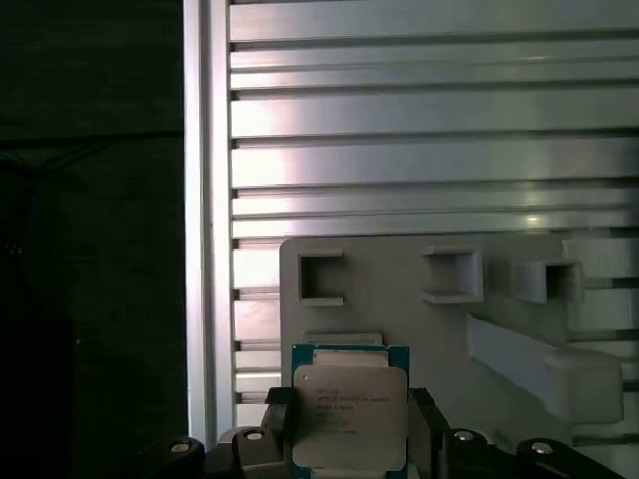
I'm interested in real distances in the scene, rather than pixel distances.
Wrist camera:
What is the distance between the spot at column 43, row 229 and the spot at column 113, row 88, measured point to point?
~45.7 centimetres
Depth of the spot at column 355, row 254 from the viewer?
~32.0 centimetres
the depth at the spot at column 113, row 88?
~122.0 centimetres
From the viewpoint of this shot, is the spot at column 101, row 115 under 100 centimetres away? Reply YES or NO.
NO
